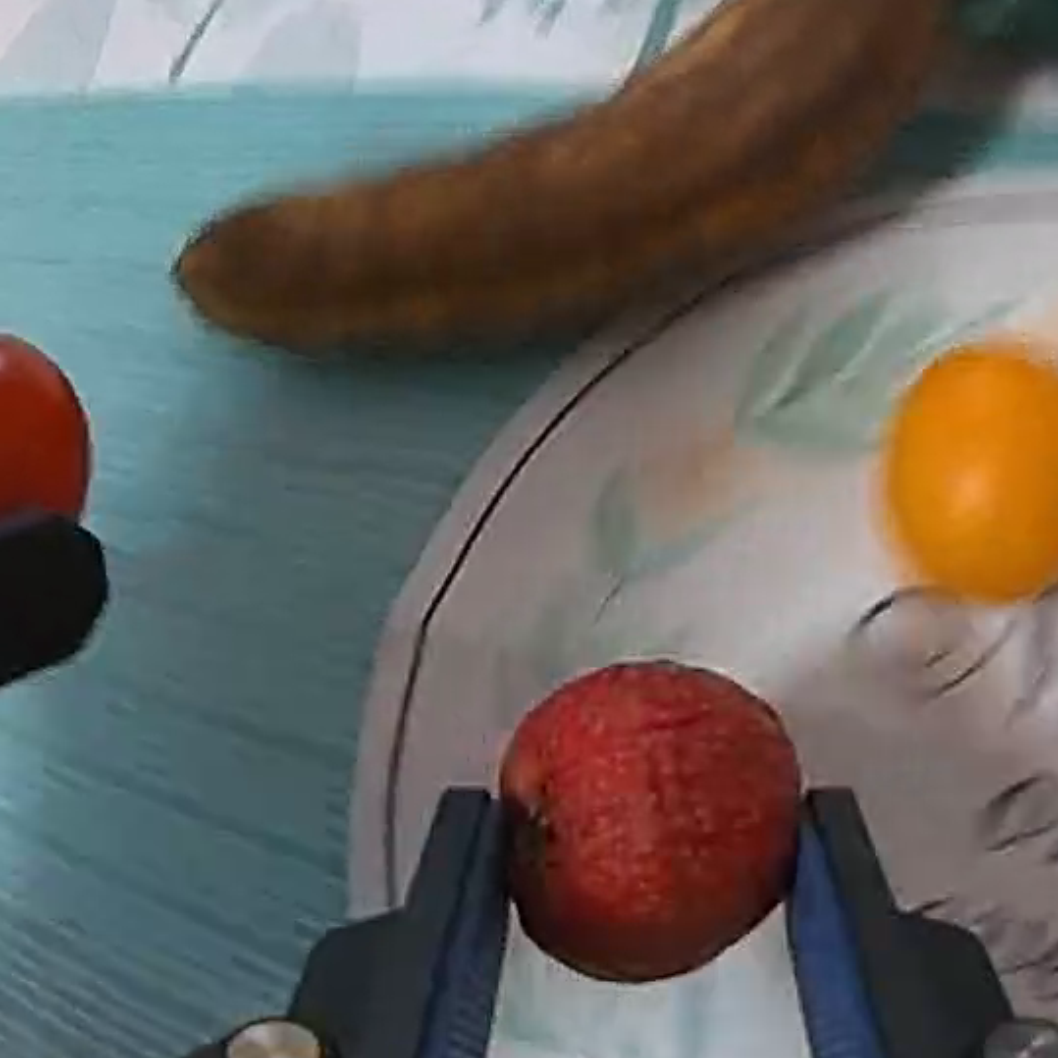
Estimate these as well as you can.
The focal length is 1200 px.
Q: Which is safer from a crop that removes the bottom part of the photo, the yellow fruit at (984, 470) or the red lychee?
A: the yellow fruit
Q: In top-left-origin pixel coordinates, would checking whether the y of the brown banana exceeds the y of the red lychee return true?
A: no
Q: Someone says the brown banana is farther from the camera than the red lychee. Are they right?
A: yes
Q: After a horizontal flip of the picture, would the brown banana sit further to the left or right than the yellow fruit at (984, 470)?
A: right
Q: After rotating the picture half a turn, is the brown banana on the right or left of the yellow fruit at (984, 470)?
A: right
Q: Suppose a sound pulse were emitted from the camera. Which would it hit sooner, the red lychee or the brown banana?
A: the red lychee
